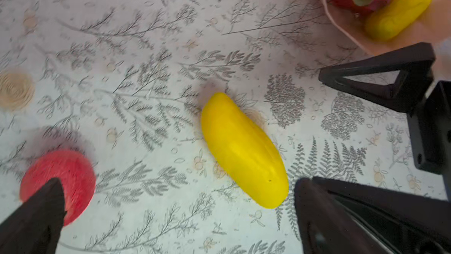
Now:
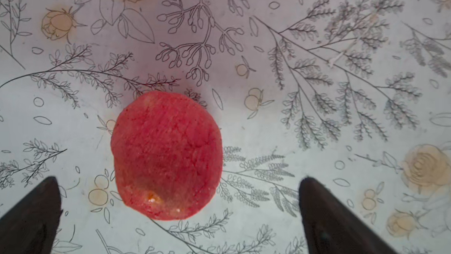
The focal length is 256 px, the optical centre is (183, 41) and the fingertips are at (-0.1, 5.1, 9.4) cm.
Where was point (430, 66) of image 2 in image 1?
[197, 78]
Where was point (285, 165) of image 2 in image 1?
[144, 166]
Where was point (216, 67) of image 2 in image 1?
[83, 126]
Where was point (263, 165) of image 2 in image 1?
[131, 172]
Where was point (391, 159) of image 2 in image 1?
[199, 134]
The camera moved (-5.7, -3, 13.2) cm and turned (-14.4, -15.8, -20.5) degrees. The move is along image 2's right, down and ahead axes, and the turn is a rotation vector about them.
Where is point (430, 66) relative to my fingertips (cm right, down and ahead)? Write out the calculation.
In image 1: (197, 78)
Lens distortion: small
With the camera's turn undone = (197, 78) rotated by (14.4, 15.8, 20.5) degrees = (266, 30)
Shift in x = 266 - 430 = -164 px
Pixels from centre = 266 - 183 = 83 px
Depth = (focal length × move right - pixels from centre × move ahead) / shift = (256 × (-5.7) - 83 × 13.2) / (-164) = (-1459.2 - 1095.6) / (-164) = -2554.8 / (-164) = 15.6 cm
Right of the camera = (x - centre x) × depth / focal length = (430 - 183) × 15.6 / 256 = 15.1 cm
Down from the camera = (y - centre y) × depth / focal length = (66 - 41) × 15.6 / 256 = 1.5 cm
Offset = (right, down, depth) - fingertips = (15.1, 1.5, 15.6) - (-0.1, 5.1, 9.4) = (15.2, -3.6, 6.2) cm
Between the fingers? no
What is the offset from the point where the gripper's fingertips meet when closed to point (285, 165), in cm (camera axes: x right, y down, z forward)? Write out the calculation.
In image 1: (144, 166)
Lens distortion: small
With the camera's turn undone = (144, 166) rotated by (14.4, 15.8, 20.5) degrees = (188, 86)
Shift in x = 188 - 285 = -97 px
Pixels from centre = 188 - 183 = 5 px
Depth = (focal length × move right - pixels from centre × move ahead) / shift = (256 × (-5.7) - 5 × 13.2) / (-97) = (-1459.2 - 66) / (-97) = -1525.2 / (-97) = 15.7 cm
Right of the camera ≈ 6.3 cm
Down from the camera ≈ 7.1 cm
Offset = (right, down, depth) - fingertips = (6.3, 7.1, 15.7) - (-0.1, 5.1, 9.4) = (6.4, 2.0, 6.3) cm
Between the fingers? no
